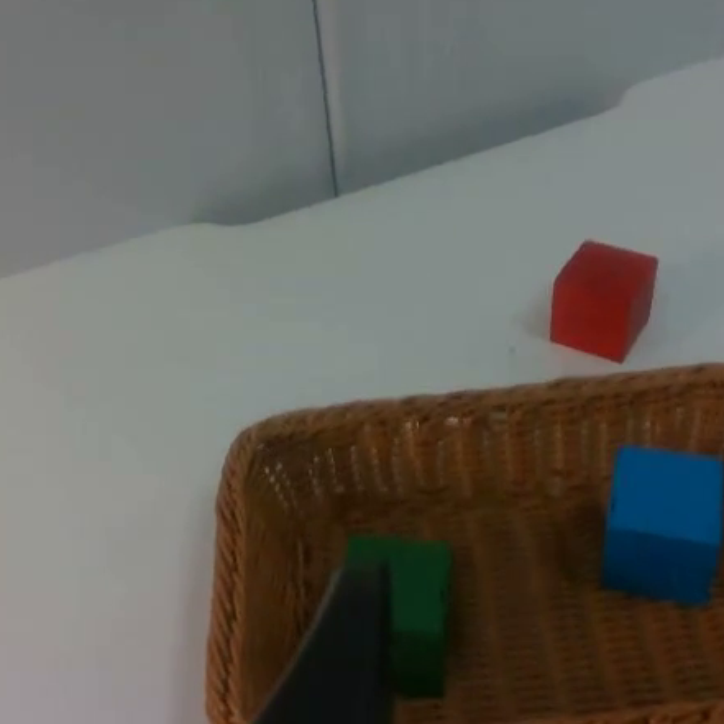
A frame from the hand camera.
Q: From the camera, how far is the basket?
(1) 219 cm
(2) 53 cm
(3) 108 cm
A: 2
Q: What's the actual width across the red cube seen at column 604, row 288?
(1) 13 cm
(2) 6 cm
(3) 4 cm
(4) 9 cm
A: 2
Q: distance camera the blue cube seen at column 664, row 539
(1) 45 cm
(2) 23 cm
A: 1
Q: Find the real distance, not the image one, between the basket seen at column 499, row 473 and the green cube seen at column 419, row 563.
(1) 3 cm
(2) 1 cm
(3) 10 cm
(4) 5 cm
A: 3
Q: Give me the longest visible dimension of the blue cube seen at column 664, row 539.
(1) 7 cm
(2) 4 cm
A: 1
